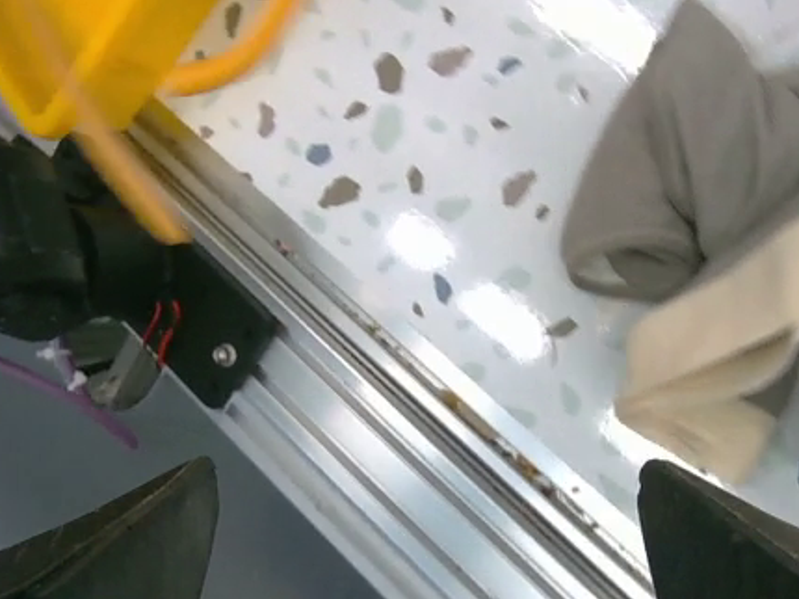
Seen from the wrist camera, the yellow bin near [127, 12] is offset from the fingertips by 6.1 inches to the left.
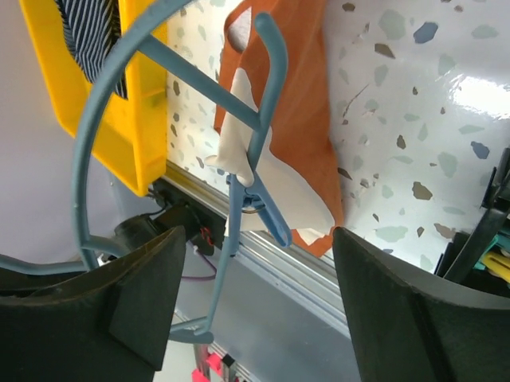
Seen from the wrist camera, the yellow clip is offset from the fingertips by 7.4 inches to the right.
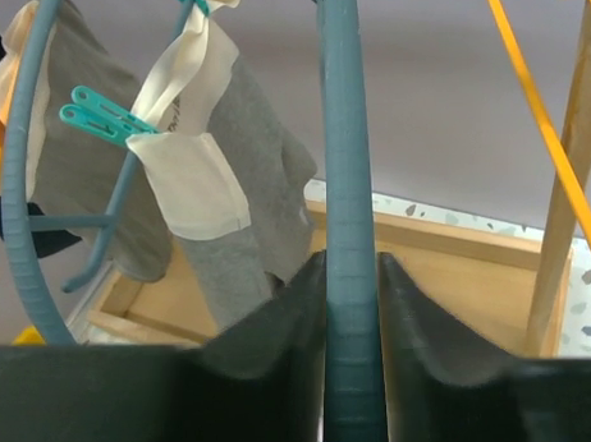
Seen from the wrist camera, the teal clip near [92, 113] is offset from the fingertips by 5.8 inches to the left.
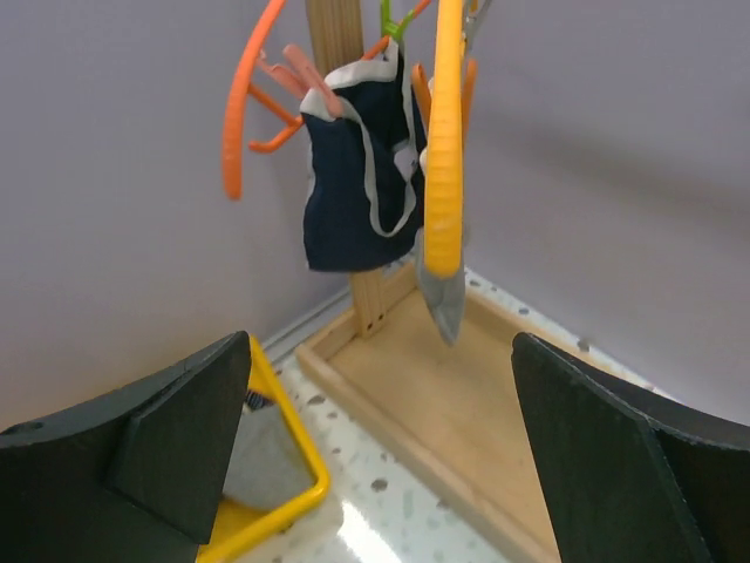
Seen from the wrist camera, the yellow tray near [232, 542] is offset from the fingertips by 5.7 inches to the left.
